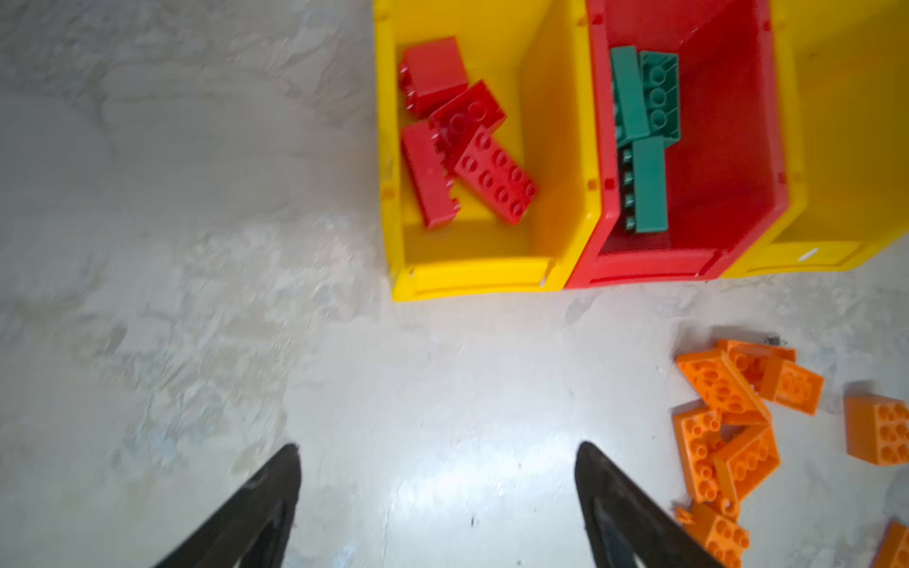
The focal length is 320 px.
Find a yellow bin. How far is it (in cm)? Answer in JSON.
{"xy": [522, 40], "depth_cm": 22.6}
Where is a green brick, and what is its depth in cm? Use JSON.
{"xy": [658, 64], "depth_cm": 24.7}
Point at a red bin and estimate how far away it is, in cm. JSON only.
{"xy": [727, 194], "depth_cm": 22.0}
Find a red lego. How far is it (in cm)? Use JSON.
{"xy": [440, 208], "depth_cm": 21.3}
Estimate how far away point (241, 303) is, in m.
0.230
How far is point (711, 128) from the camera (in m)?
0.229
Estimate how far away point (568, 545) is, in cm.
25.0
